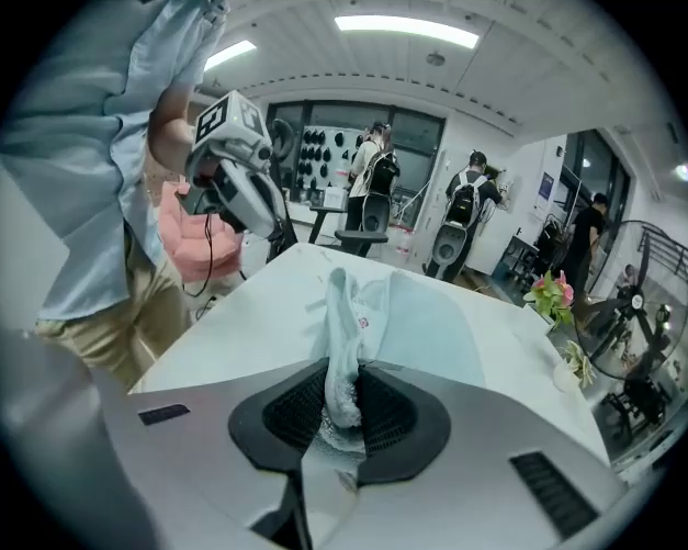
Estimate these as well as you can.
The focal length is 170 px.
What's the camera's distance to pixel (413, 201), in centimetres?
Approximately 264.3cm
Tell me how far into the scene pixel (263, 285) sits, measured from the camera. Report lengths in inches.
Approximately 9.4in
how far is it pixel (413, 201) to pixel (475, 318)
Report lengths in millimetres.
Approximately 2900mm
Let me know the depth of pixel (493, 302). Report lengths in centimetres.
Approximately 34.8cm
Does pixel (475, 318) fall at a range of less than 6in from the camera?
No
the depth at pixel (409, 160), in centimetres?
Approximately 249.2cm
